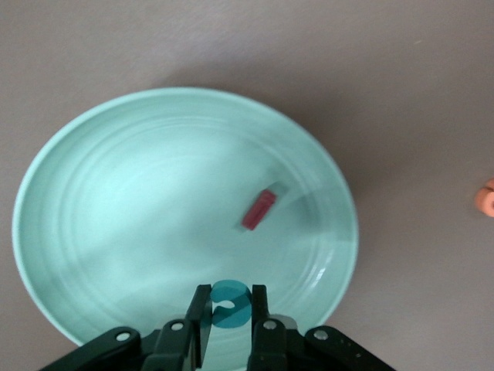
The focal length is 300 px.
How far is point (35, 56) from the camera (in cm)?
15.5
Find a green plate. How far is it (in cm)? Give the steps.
Location: (93, 194)
Edge pixels: (13, 222), (353, 204)
Size in the image = √((353 - 13)² + (222 - 204)²) = 340 px
True size ≈ 18.6 cm
Depth = focal length · true size / size in the image = 300 · 18.6 / 340 = 16.4 cm
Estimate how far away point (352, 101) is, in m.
0.176
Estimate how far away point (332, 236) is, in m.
0.187
